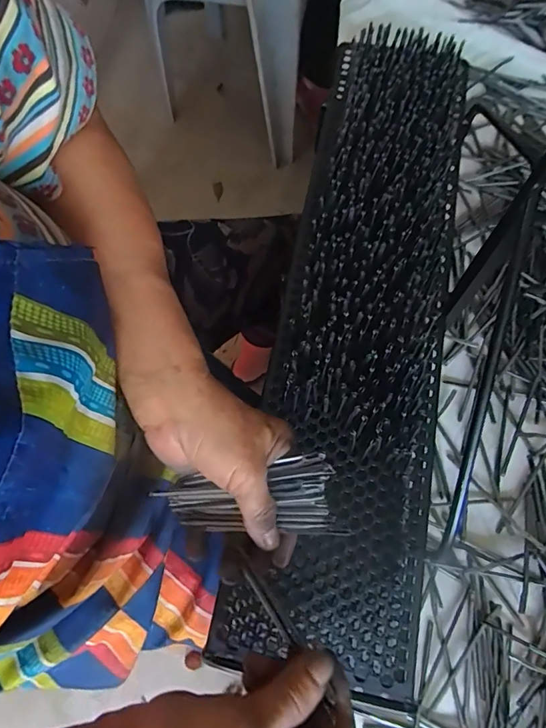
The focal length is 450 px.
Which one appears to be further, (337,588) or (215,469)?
(337,588)

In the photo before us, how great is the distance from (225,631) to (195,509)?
93mm

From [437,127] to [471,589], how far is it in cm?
42.4

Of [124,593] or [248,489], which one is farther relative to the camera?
[124,593]

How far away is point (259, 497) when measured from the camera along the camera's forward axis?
27.7 centimetres

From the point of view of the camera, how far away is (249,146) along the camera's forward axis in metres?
1.438

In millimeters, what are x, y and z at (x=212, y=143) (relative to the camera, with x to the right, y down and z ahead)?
(-194, -709, 1443)

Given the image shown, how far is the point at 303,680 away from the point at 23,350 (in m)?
0.210

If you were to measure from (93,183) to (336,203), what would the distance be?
200 mm

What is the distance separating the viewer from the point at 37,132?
0.838 ft

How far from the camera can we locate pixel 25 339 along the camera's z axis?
0.607 feet

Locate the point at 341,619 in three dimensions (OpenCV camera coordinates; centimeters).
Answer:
(4.8, 17.8, 31.6)

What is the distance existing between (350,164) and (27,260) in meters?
0.307

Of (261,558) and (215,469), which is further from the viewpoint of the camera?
(261,558)

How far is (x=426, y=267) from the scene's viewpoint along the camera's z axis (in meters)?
0.373

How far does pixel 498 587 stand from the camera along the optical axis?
396 millimetres

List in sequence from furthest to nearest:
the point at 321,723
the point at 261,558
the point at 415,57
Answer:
the point at 415,57
the point at 261,558
the point at 321,723

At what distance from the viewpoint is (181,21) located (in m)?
1.362

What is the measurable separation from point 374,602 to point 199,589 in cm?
16.9

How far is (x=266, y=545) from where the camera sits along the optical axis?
288 millimetres

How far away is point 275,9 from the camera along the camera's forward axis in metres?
0.923

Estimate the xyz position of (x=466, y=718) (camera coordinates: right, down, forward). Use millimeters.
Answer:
(156, 285, 363)

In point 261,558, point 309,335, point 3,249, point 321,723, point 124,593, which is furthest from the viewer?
point 124,593
